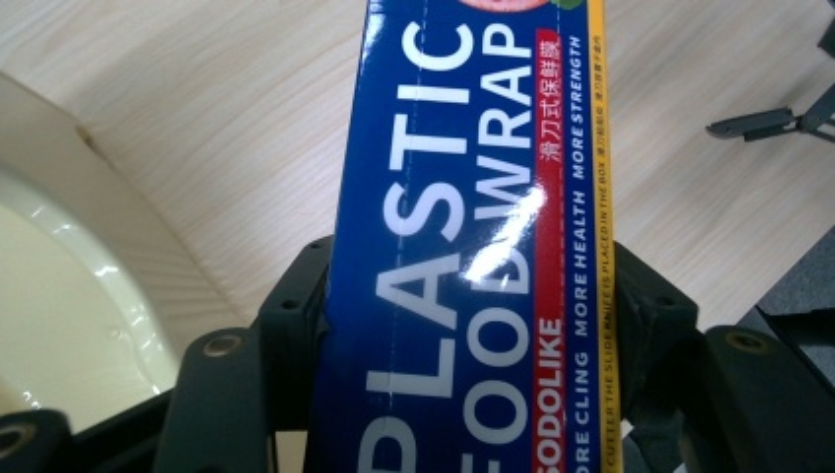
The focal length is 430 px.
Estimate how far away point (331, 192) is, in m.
0.31
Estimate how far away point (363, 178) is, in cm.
8.7
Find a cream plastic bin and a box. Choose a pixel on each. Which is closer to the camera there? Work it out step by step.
Cream plastic bin: pixel (60, 296), depth ≈ 28.4 cm
Box: pixel (473, 237), depth ≈ 8.3 cm
Compare the depths: 8.3 < 28.4
Closer: box
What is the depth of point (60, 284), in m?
0.28
